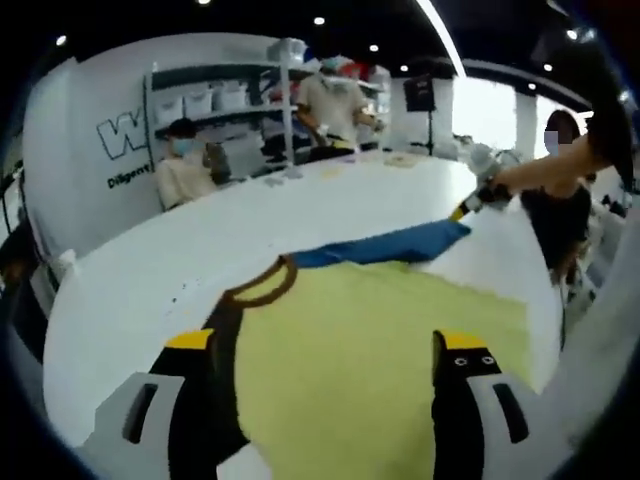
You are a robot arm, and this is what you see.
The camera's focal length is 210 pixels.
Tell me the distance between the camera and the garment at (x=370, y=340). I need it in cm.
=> 23 cm
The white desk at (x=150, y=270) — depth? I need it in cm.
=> 36 cm
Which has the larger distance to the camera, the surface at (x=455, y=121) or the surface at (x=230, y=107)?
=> the surface at (x=455, y=121)
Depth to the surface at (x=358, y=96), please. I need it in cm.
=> 134 cm
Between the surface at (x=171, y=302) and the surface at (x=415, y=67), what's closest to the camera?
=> the surface at (x=171, y=302)
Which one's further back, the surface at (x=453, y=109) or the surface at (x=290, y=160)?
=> the surface at (x=453, y=109)
